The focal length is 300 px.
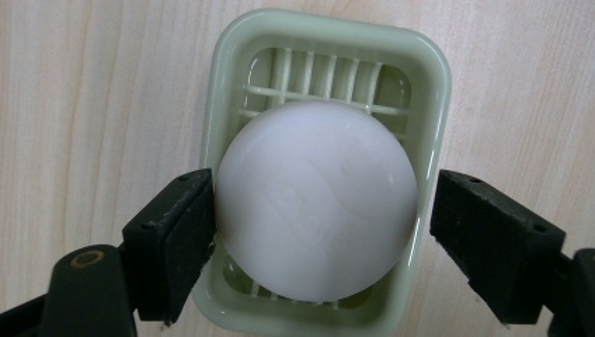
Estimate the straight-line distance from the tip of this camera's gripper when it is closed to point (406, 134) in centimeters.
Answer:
3.8

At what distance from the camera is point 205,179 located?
0.085 meters

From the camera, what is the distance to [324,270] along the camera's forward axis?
0.091m

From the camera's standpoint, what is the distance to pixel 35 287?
0.501ft

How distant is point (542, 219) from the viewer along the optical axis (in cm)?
6.6

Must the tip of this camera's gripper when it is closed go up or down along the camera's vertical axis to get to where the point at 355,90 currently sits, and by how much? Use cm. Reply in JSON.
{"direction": "up", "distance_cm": 3.8}

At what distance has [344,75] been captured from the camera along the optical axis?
122mm

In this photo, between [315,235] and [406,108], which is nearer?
[315,235]

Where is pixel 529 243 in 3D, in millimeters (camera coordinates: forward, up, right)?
(63, -16, 49)

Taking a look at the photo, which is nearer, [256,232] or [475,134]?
[256,232]

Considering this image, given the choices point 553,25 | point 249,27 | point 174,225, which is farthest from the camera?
point 553,25

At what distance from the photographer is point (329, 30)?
0.108 metres

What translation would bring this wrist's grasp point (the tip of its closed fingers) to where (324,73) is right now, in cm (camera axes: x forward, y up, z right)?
(0.9, 4.4, 0.1)

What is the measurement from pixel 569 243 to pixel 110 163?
22.4 centimetres

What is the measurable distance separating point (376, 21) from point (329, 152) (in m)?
0.088

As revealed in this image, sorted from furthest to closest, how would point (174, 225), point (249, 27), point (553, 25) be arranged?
point (553, 25) → point (249, 27) → point (174, 225)

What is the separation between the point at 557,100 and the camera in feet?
0.450

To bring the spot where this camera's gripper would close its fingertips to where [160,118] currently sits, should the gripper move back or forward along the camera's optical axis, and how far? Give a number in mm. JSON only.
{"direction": "forward", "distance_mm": 27}

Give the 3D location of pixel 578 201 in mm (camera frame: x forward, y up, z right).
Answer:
(144, -16, 135)

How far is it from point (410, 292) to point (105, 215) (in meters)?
0.155

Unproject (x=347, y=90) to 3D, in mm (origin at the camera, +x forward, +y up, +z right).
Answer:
(123, 31, 21)

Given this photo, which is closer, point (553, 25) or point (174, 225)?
point (174, 225)

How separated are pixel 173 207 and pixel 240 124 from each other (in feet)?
0.191

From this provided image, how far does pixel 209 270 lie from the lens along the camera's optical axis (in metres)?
0.121

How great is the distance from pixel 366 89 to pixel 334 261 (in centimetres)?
7.1

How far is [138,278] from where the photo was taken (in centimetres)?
6.6

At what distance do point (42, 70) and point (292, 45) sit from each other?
11.7cm
